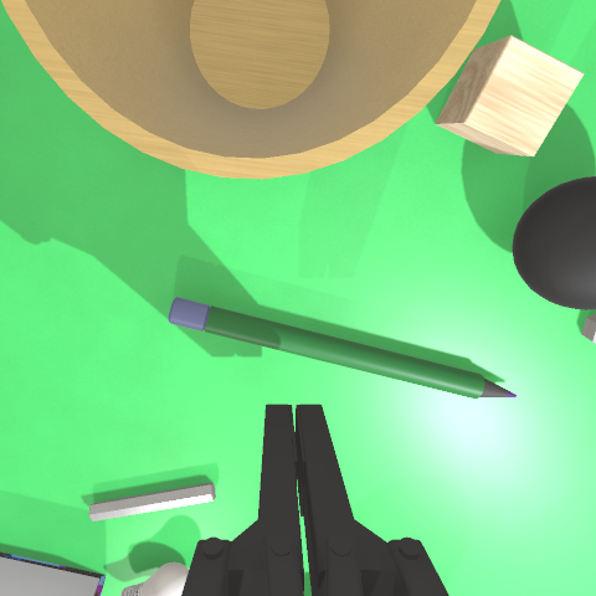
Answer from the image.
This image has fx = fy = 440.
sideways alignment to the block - Right by 6 cm
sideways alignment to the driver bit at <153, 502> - Left by 6 cm
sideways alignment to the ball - Right by 8 cm
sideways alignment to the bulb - Left by 6 cm
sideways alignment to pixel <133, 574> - Left by 8 cm
